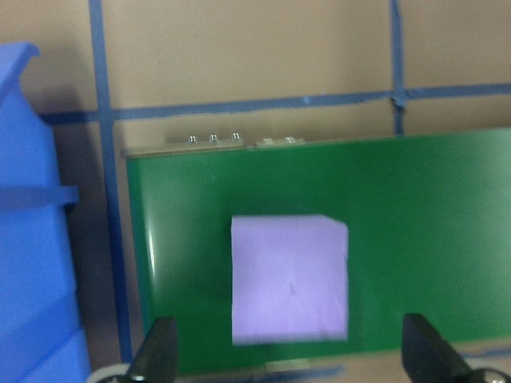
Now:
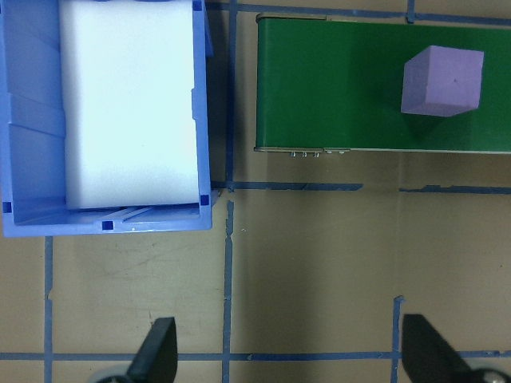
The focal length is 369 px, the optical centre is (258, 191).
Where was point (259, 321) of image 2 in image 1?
out of view
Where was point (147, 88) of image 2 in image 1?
out of view
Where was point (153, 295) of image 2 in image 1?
out of view
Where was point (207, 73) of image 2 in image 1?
[77, 224]
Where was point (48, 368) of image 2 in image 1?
out of view
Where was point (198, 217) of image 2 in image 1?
out of view
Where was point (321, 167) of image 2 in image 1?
hidden
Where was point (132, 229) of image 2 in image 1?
out of view
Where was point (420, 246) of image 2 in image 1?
out of view
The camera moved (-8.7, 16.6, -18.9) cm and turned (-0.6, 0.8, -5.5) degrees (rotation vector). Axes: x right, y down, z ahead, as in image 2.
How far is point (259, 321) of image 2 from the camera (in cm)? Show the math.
Match in image 1: out of view, so can't triangulate
Depth ≈ 50.7 cm
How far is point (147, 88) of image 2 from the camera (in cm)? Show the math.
Match in image 1: out of view, so can't triangulate
Depth ≈ 45.1 cm
